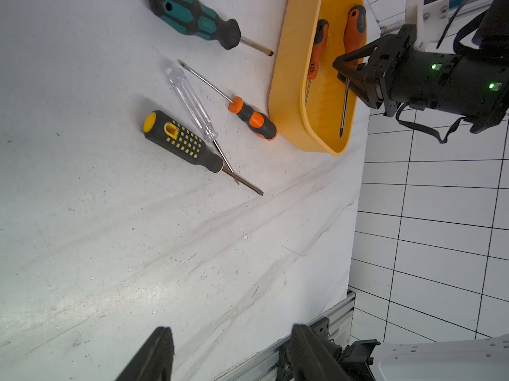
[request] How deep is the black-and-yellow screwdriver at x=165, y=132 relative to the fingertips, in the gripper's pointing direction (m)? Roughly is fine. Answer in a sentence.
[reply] The approach depth from the fingertips to the black-and-yellow screwdriver at x=165, y=132 is about 0.14 m.
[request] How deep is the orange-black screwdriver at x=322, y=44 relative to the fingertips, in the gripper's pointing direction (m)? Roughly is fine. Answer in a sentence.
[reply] The approach depth from the fingertips to the orange-black screwdriver at x=322, y=44 is about 0.37 m.
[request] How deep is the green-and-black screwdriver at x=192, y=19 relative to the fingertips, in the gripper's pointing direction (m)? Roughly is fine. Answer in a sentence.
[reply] The approach depth from the fingertips to the green-and-black screwdriver at x=192, y=19 is about 0.19 m.
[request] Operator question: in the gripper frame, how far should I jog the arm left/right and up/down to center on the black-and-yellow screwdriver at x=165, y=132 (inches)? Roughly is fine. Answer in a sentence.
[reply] The alignment correction needed for the black-and-yellow screwdriver at x=165, y=132 in the gripper frame is 2 in to the left and 2 in up.
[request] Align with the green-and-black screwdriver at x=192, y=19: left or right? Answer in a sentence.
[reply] To grasp the green-and-black screwdriver at x=192, y=19, the jaws have to slide left.
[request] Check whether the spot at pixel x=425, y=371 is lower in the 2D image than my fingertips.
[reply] Yes.
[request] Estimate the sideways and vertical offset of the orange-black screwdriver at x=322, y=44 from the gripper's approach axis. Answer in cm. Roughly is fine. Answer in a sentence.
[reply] In the tool frame, pointing the fingers straight at the orange-black screwdriver at x=322, y=44 calls for a shift of 15 cm to the right and 14 cm up.
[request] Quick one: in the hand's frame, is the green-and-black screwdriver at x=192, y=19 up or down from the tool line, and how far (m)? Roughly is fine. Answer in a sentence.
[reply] For the arm to point straight at the green-and-black screwdriver at x=192, y=19, its up/down shift in the end effector's frame is 0.13 m up.
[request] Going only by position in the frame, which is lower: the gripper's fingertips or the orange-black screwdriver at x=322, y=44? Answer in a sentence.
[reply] In the frame, the gripper's fingertips appear lower than the orange-black screwdriver at x=322, y=44.
